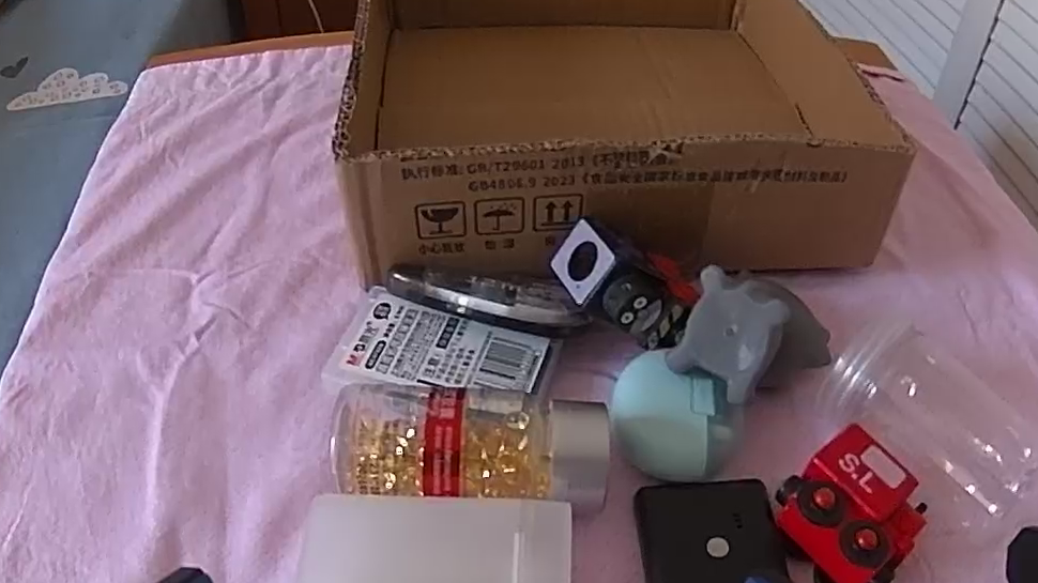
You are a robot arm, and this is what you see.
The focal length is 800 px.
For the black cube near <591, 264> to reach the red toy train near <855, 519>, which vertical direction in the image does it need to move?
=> Down
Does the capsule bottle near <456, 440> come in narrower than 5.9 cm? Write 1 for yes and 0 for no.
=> 1
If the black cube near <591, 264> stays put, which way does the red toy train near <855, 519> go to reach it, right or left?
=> Left
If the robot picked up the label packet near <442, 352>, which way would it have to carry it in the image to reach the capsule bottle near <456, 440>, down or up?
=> Down
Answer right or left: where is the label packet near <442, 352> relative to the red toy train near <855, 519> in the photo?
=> Left
